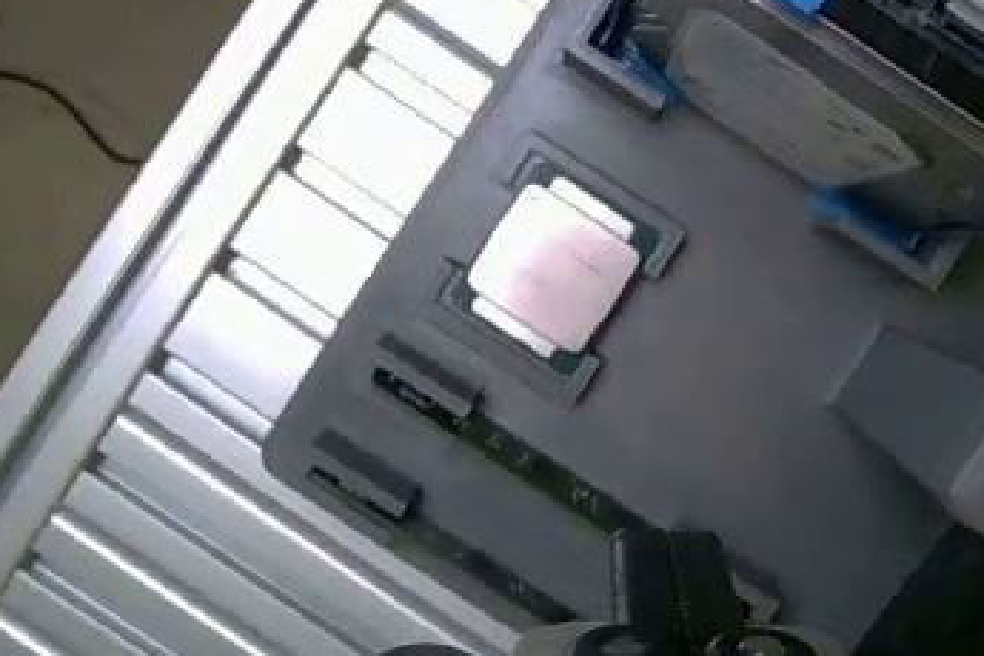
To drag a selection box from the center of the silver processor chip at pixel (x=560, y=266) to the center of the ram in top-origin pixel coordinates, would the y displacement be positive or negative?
positive
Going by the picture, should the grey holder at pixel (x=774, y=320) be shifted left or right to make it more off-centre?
right
